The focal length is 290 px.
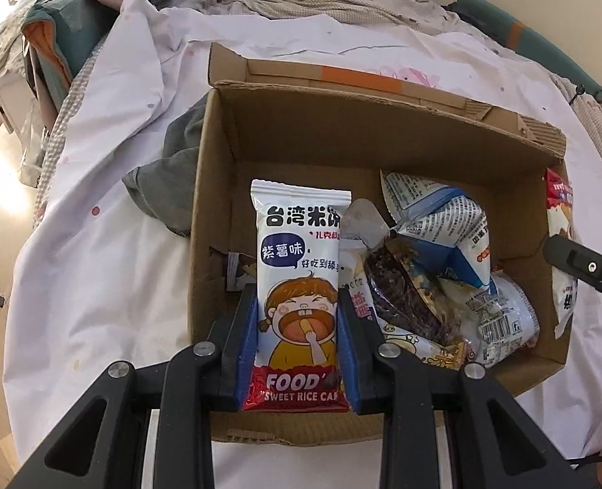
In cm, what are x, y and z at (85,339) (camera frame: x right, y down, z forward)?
(-18.9, 8.9, 19.2)

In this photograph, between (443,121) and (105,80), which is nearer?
(443,121)

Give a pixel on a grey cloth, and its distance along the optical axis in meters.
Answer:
(168, 176), 0.245 meters

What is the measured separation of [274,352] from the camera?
0.341 ft

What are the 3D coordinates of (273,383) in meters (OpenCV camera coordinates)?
(-0.010, 0.053, 0.101)

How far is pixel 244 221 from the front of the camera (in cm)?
22.4

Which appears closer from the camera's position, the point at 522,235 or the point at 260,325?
the point at 260,325

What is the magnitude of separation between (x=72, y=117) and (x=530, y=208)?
1.809 ft

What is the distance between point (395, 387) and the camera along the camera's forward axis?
0.215 feet

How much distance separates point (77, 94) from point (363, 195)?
16.06 inches

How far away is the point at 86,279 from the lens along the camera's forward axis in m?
0.215

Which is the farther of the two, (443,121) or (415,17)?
(415,17)

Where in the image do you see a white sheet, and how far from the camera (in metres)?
(107, 250), 0.231 metres

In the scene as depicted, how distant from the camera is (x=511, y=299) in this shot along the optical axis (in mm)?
185

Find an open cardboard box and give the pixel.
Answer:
(219,166)

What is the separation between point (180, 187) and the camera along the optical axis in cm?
24.2

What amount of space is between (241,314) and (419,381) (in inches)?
2.52

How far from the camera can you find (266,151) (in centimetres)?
21.0

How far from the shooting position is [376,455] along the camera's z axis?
0.180 meters

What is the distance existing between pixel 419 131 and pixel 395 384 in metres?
0.158
